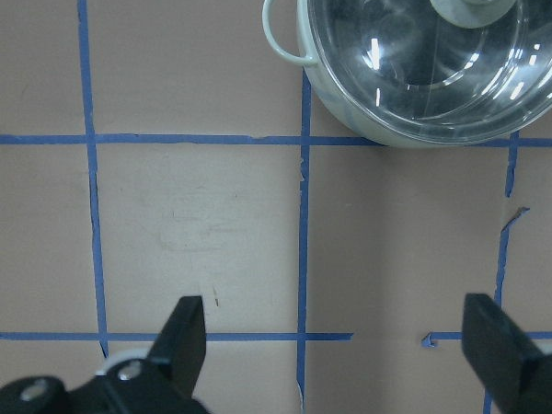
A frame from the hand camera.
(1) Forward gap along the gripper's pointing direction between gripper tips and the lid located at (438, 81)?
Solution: Approximately 30.1 centimetres.
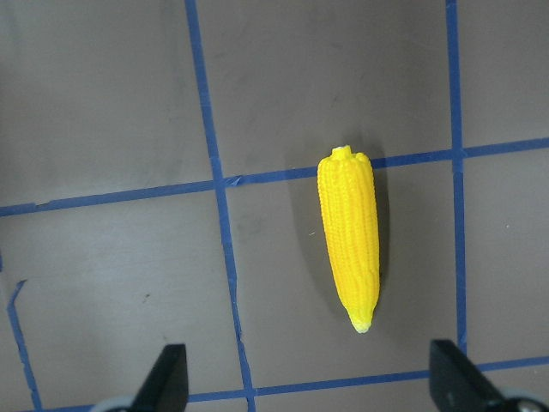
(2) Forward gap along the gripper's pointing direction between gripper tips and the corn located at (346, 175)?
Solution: Approximately 19.6 centimetres.
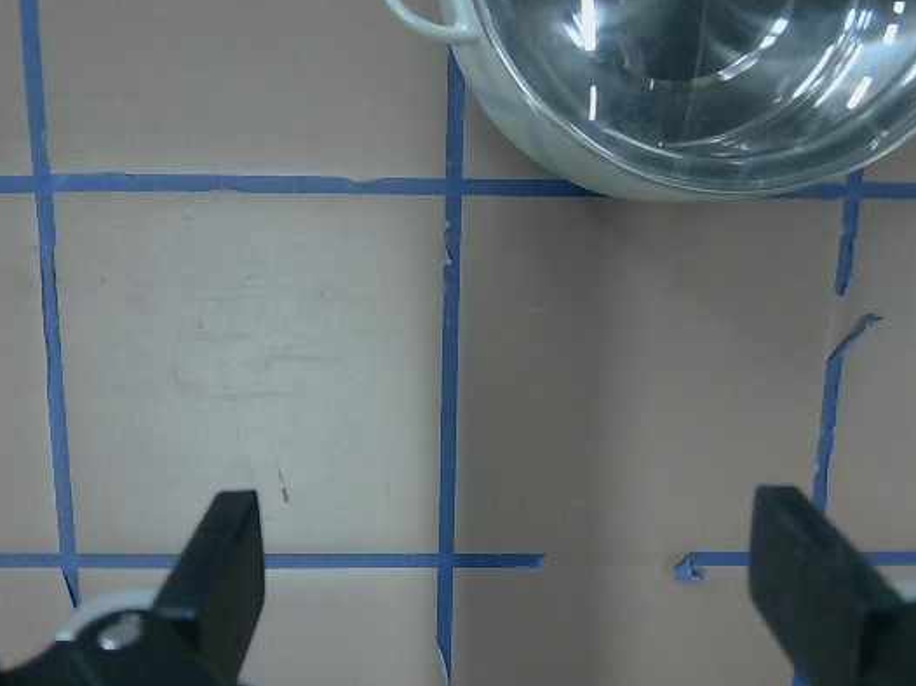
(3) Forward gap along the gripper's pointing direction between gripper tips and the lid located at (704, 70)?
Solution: Approximately 29.5 centimetres.
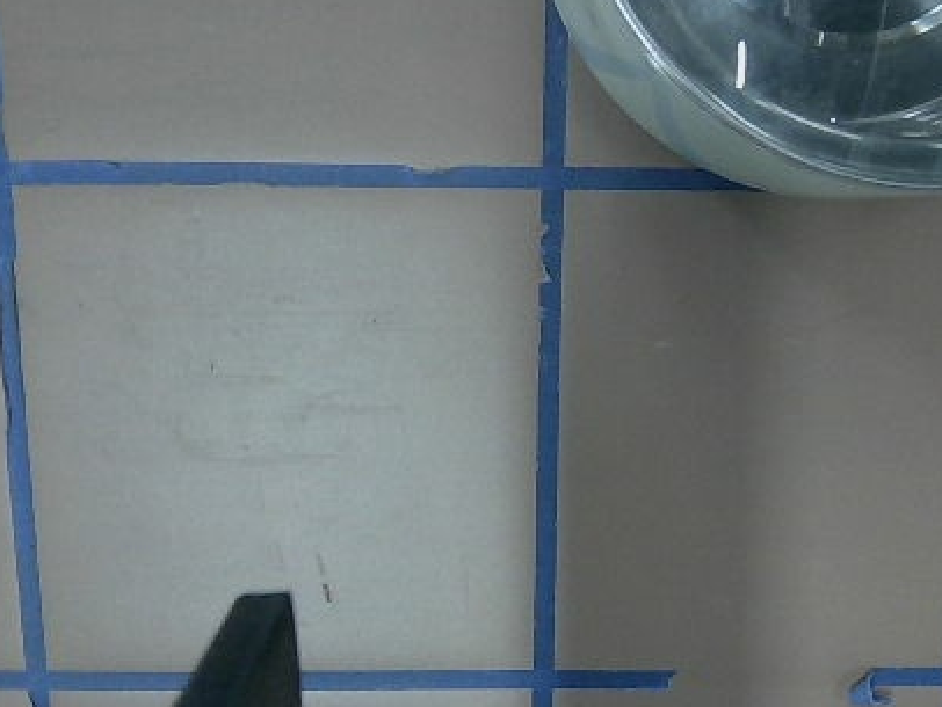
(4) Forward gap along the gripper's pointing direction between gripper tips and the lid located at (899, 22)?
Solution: Approximately 28.9 centimetres.
